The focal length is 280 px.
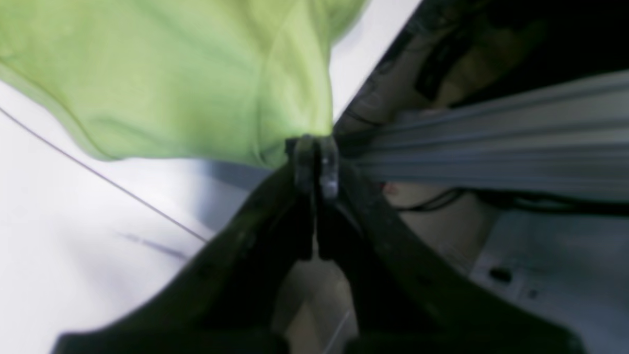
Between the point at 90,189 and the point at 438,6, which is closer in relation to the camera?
the point at 90,189

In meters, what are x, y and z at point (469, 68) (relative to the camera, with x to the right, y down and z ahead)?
(0.666, -0.468, 1.207)

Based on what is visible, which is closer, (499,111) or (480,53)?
(499,111)

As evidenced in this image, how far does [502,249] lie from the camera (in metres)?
1.21

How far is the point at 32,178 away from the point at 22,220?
2.3 centimetres

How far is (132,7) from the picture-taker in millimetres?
146

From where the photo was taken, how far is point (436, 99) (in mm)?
1153

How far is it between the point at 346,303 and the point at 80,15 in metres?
1.11

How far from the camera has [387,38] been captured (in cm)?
22.5

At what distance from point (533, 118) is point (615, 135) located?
0.05 metres

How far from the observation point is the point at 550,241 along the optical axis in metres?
1.09

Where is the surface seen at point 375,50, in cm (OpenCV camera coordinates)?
(4.8, -9.9, 22.1)

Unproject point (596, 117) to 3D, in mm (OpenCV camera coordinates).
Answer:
(178, -37, 174)

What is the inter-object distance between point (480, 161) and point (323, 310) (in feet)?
3.11

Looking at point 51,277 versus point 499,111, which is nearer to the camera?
point 51,277

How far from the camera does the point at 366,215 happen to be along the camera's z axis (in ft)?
0.24

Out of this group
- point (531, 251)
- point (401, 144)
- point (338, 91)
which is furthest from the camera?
point (531, 251)

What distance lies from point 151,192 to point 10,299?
0.291 feet

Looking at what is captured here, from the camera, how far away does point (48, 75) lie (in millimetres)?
142

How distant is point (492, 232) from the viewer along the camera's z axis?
1.28 meters

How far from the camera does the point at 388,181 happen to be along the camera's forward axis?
0.40 m

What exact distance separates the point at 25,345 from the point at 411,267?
0.21 m

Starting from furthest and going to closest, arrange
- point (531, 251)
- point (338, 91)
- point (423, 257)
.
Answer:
point (531, 251) → point (338, 91) → point (423, 257)
